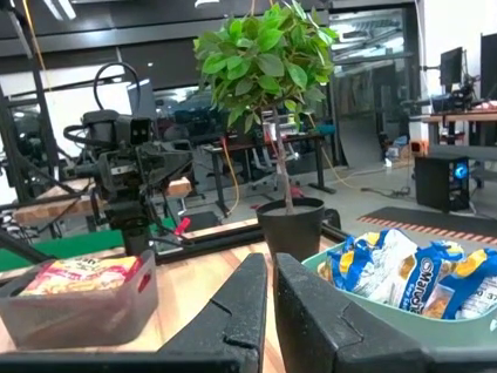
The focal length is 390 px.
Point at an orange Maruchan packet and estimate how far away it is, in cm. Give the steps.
Pixel: (79, 275)
Edges: (35, 278), (136, 270)
Apparent size = sqrt((136 - 35)^2 + (278 - 270)^2) = 101 px
True size ≈ 13.1 cm
Distance = focal length * true size / apparent size = 390 * 13.1 / 101 = 50.6 cm
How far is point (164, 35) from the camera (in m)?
4.385
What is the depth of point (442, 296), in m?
0.325
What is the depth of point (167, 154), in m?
0.605
